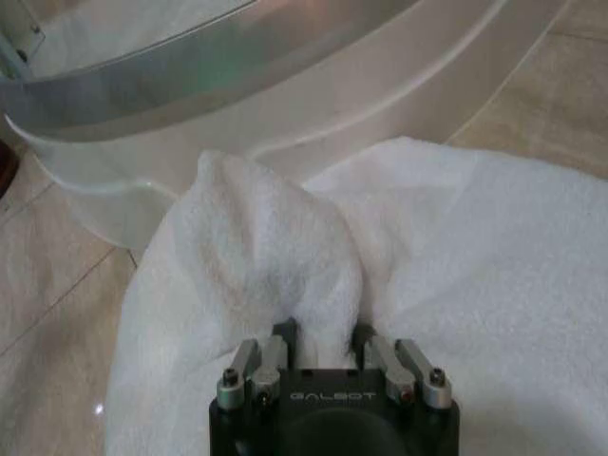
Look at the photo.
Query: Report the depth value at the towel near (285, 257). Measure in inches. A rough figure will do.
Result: around 8 inches
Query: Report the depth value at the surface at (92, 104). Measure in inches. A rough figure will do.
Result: around 12 inches
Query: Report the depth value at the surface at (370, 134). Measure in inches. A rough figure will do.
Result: around 13 inches
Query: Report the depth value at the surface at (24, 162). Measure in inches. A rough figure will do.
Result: around 25 inches
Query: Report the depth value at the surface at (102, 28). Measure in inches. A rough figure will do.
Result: around 27 inches
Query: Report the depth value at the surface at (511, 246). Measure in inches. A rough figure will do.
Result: around 8 inches
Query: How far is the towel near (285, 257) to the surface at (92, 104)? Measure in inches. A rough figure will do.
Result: around 10 inches
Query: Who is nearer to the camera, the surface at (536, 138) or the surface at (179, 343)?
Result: the surface at (179, 343)
